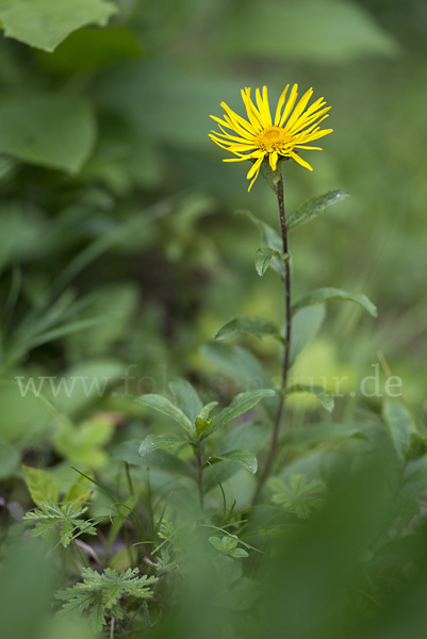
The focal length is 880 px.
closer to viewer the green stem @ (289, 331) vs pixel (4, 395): The green stem @ (289, 331).
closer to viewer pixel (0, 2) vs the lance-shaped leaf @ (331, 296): The lance-shaped leaf @ (331, 296).
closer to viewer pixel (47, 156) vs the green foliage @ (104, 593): The green foliage @ (104, 593).
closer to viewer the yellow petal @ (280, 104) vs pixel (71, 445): The yellow petal @ (280, 104).
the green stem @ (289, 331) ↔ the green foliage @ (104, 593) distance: 170 mm.
